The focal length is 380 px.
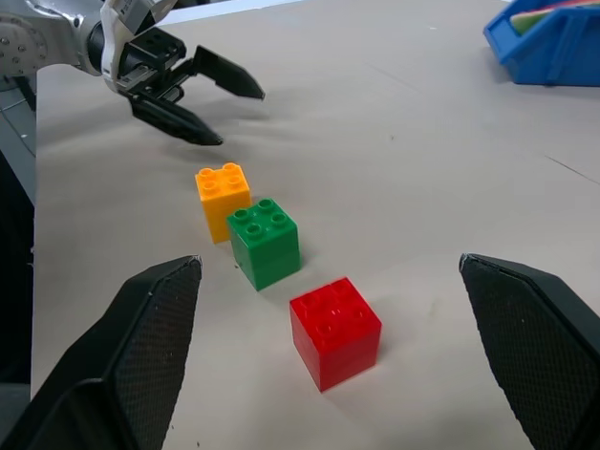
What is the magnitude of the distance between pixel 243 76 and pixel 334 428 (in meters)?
0.305

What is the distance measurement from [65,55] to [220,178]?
208 millimetres

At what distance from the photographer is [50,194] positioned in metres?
0.314

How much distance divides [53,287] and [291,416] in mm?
174

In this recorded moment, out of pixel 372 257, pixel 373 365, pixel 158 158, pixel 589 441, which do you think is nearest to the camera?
pixel 589 441

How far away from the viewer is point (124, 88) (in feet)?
0.959

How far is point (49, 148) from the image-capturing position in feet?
1.211

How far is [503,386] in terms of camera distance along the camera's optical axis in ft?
0.276

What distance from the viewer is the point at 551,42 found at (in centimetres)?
39.4

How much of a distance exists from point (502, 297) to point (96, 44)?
1.147 feet

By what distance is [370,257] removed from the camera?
24.5 cm

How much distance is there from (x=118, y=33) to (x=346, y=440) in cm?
31.2

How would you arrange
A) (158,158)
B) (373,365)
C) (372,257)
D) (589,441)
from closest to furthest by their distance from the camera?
(589,441) < (373,365) < (372,257) < (158,158)

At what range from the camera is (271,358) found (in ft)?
0.637

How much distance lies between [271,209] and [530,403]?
0.168 meters

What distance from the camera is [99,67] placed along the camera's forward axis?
1.039ft

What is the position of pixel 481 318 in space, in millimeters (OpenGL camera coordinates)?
(45, -23, -94)

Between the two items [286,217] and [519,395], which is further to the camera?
[286,217]

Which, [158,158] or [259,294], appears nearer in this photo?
[259,294]

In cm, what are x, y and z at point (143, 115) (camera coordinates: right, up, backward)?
(-12.4, 8.7, -30.0)

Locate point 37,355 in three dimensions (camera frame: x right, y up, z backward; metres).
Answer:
(-0.142, -0.071, -0.203)

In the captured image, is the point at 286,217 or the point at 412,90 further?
the point at 412,90

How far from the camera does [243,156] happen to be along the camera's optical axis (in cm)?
34.2
